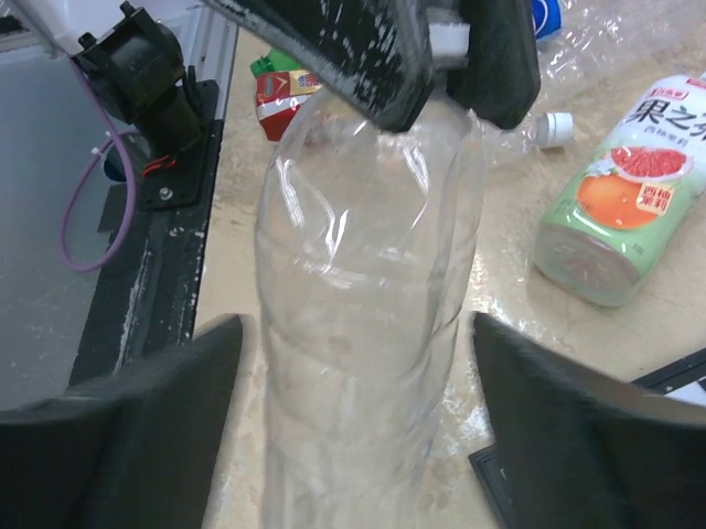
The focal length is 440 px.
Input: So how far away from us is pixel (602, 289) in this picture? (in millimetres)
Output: 310 mm
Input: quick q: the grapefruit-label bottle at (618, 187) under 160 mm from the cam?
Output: no
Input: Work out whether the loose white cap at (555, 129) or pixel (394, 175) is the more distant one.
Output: the loose white cap at (555, 129)
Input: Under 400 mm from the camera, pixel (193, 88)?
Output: no
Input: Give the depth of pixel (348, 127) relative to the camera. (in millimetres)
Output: 94 mm
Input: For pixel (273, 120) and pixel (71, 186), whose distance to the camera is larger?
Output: pixel (71, 186)
